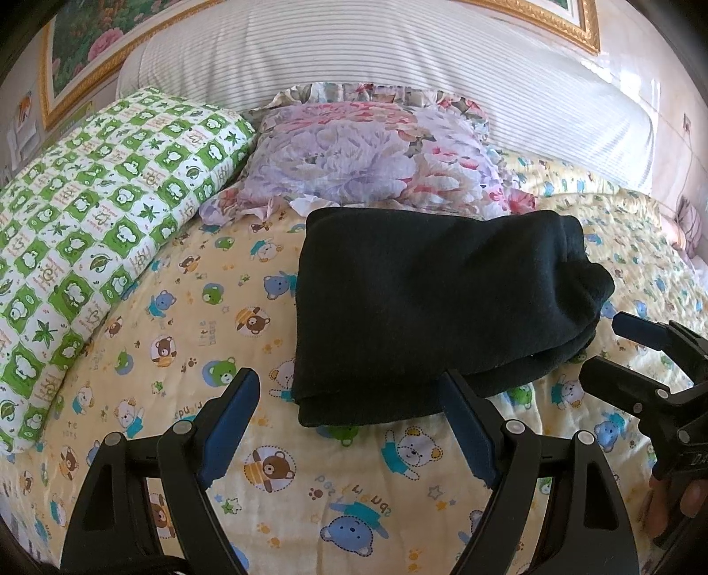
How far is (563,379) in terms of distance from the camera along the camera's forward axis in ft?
0.55

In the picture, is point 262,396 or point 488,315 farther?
point 262,396

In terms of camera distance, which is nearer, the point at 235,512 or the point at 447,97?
the point at 235,512

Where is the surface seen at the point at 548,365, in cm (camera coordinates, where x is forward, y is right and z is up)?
(13.9, 13.1, -4.4)

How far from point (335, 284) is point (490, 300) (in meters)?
0.10

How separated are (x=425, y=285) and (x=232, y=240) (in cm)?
23.0

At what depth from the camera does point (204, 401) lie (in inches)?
6.44

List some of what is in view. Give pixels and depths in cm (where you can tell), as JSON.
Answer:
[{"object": "bed", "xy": [162, 387], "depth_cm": 16.8}, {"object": "white striped headboard", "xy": [399, 56]}, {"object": "green-and-white checked pillow", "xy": [97, 211]}, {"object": "floral pillow", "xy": [366, 155], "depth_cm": 31.1}]

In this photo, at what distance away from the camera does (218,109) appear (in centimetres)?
34.5

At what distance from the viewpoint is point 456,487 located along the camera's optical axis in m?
0.12

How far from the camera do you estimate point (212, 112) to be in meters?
0.33

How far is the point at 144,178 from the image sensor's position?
0.843 ft

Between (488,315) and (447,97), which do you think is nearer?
(488,315)

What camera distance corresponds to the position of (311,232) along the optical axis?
7.96 inches

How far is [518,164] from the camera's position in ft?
1.26

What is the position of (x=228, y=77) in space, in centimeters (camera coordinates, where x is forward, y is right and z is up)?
(34.8, -22.3, 41.2)

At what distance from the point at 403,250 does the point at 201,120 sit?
387mm

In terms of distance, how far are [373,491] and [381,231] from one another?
0.553 feet
